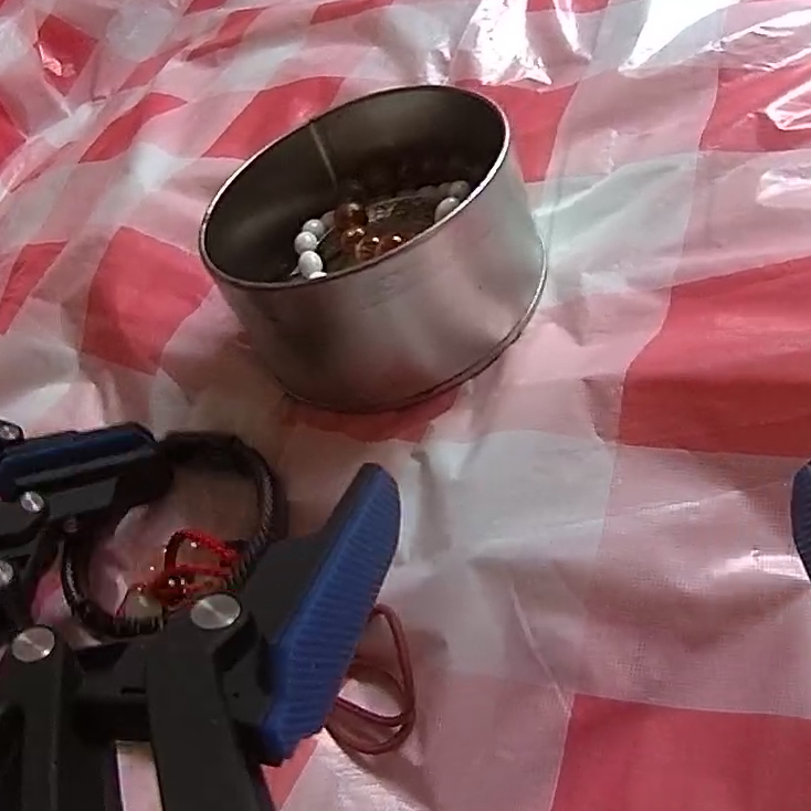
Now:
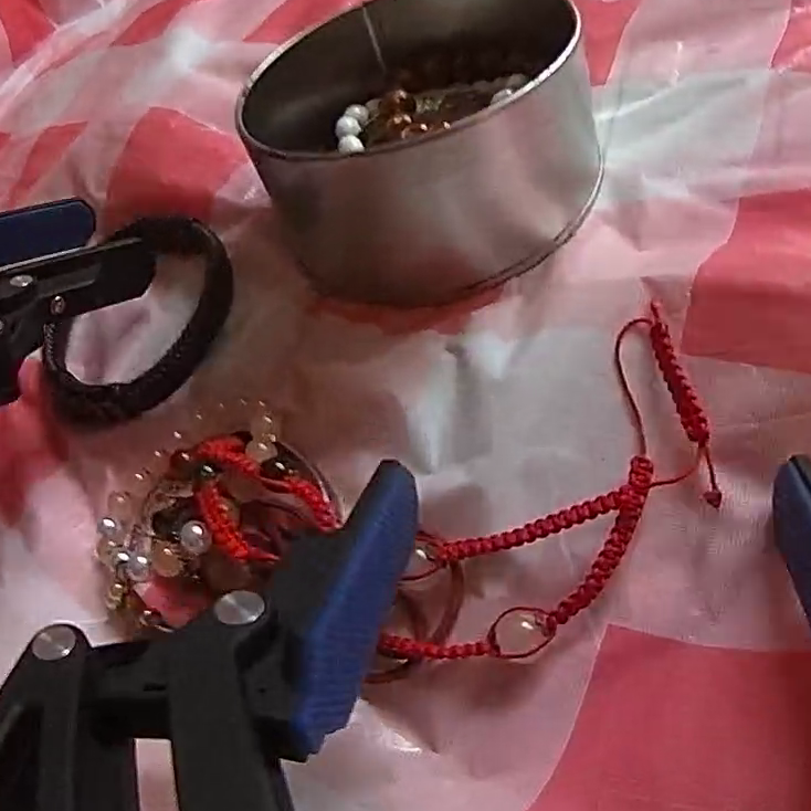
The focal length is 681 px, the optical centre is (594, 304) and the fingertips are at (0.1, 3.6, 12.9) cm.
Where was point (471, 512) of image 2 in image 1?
[438, 601]
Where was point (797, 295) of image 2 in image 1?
[727, 379]
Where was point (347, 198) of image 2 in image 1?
[310, 317]
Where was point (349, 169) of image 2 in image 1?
[309, 293]
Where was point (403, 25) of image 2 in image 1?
[350, 139]
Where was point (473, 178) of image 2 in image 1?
[424, 290]
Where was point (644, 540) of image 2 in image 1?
[603, 616]
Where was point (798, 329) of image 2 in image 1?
[729, 412]
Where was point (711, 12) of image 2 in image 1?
[642, 95]
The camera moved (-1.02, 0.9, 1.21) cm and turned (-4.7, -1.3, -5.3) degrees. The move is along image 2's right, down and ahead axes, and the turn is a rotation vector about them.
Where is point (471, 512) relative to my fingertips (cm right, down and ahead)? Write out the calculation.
Same point in image 1: (438, 601)
Lens distortion: too large to triangulate
Depth ≈ 13.1 cm
Right of the camera ≈ -2.5 cm
Down from the camera ≈ 4.2 cm
Offset = (right, down, depth) - fingertips = (-2.5, 4.2, 13.1) - (0.1, 3.6, 12.9) = (-2.6, 0.6, 0.2) cm
If I closed now, would that point be between the fingertips? maybe
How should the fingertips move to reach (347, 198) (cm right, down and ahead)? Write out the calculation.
Same point in image 1: (310, 317)
Lens distortion: too large to triangulate
Depth ≈ 14.6 cm
Right of the camera ≈ -5.6 cm
Down from the camera ≈ -2.4 cm
Offset = (right, down, depth) - fingertips = (-5.6, -2.4, 14.6) - (0.1, 3.6, 12.9) = (-5.7, -6.0, 1.7) cm
If I closed now, would that point be between the fingertips? no
